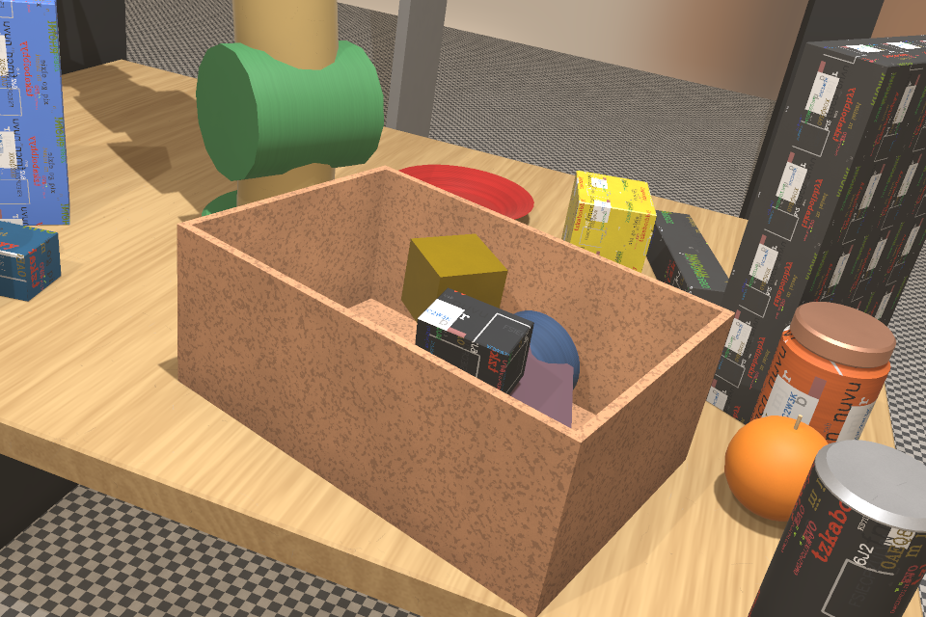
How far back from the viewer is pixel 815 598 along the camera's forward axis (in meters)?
0.438

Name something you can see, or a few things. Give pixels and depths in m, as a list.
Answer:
- block [450, 271]: 0.576 m

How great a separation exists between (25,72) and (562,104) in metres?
3.512

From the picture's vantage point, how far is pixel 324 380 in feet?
1.714

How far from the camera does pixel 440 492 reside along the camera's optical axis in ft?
1.613

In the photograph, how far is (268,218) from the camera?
2.029 feet

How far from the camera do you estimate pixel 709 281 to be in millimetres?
806

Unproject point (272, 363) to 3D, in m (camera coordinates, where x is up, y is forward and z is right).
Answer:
(-0.034, 0.548, -0.117)

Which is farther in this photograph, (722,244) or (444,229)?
(722,244)

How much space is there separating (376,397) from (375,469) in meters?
0.048

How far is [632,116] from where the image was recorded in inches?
160.05

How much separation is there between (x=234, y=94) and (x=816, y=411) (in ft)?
1.611

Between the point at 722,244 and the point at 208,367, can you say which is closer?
the point at 208,367

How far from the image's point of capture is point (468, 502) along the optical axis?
1.577 ft

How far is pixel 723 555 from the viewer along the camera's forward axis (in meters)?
0.546

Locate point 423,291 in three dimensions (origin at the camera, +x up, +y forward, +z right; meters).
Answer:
(0.011, 0.593, -0.026)

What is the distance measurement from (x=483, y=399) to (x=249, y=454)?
0.190m

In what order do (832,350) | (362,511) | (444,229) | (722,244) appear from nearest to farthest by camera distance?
(362,511) < (832,350) < (444,229) < (722,244)
